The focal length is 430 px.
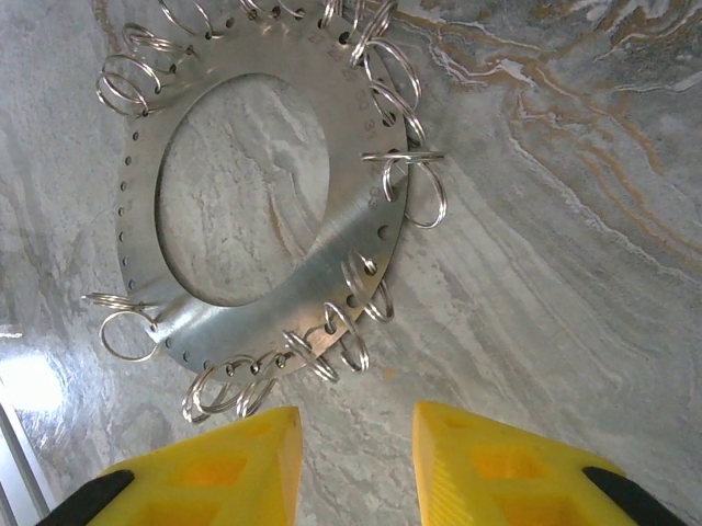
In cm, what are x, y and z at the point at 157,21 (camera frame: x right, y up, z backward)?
(-8.7, 10.8, -18.9)

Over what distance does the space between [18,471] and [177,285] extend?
158mm

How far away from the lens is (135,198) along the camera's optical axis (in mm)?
184

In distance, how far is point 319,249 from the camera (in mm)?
138

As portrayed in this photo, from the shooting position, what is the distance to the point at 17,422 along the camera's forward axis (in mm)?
228

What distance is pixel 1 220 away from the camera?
0.25 meters

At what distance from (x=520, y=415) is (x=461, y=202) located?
0.06 metres

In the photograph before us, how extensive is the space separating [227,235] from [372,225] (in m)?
0.06

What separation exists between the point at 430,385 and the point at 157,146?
0.15m

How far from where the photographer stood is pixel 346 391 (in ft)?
0.43

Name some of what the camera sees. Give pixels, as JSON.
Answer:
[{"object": "keyring", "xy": [329, 279]}]

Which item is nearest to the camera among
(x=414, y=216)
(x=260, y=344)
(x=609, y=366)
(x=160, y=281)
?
(x=609, y=366)

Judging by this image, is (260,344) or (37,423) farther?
(37,423)

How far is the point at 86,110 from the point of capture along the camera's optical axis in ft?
0.70

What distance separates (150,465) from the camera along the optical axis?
2.63 inches

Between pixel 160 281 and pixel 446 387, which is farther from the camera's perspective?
pixel 160 281

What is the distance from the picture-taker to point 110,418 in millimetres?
188

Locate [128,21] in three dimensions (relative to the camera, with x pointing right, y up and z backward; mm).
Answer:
(-105, 114, -200)
